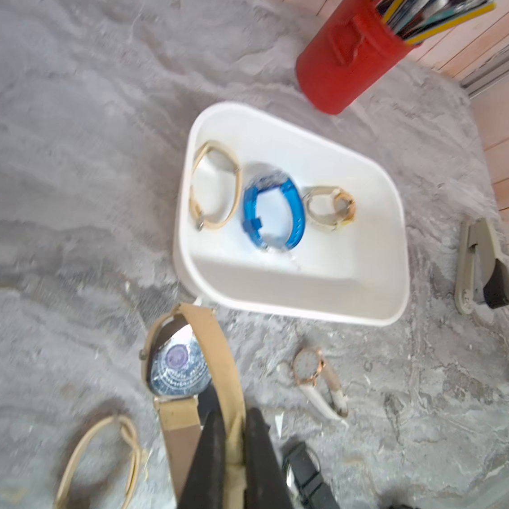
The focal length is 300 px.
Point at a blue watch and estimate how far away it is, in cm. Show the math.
Pixel: (277, 179)
Edges: (273, 172), (274, 248)
Size in pixels = √((274 − 273)² + (248 − 172)²) = 76 px
Real size ≈ 7.1 cm
Depth = focal length × real size ÷ size in pixels = 300 × 7.1 ÷ 76 = 28.0 cm
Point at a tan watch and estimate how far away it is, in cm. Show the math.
Pixel: (310, 364)
Edges: (298, 353), (343, 418)
Size in pixels = √((343 − 298)² + (418 − 353)²) = 79 px
Real size ≈ 7.5 cm
Depth = focal length × real size ÷ size in pixels = 300 × 7.5 ÷ 79 = 28.5 cm
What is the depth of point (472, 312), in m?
0.460
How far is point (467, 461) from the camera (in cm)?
38.6
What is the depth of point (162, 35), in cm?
31.3
